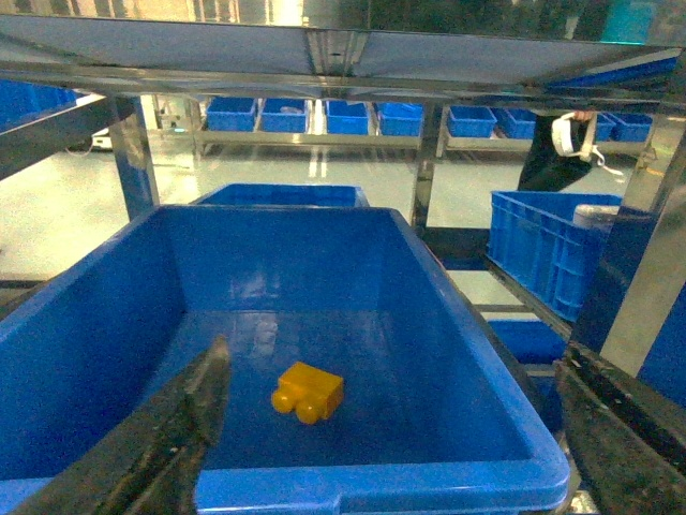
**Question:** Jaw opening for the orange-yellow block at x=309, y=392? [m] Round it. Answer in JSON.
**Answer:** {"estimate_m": 0.07}

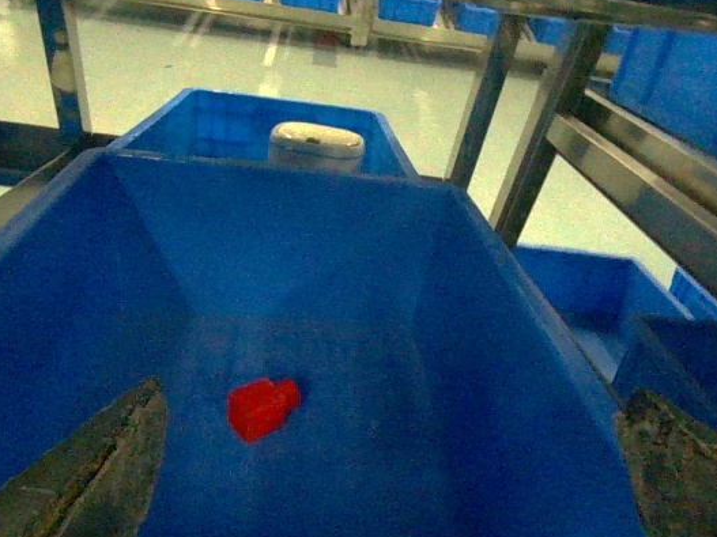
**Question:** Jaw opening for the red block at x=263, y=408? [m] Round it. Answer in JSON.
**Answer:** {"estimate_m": 0.07}

